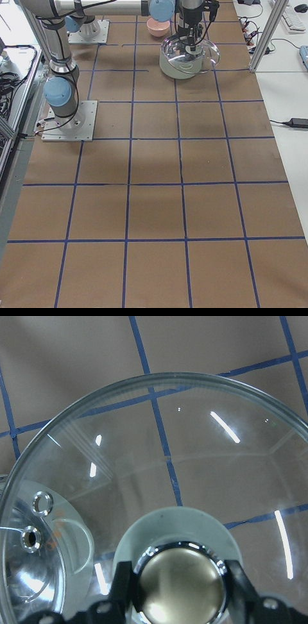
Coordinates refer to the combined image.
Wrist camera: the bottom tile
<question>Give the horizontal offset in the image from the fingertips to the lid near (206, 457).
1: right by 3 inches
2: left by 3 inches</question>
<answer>1</answer>
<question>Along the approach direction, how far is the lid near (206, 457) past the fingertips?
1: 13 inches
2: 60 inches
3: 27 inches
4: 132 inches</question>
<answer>1</answer>
